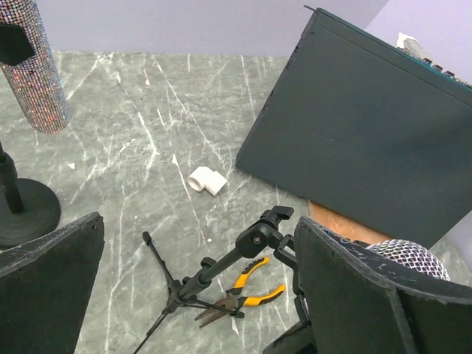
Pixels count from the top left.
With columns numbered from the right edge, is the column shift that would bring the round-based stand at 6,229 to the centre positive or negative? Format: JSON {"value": "negative"}
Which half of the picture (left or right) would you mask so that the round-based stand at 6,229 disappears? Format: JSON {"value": "left"}
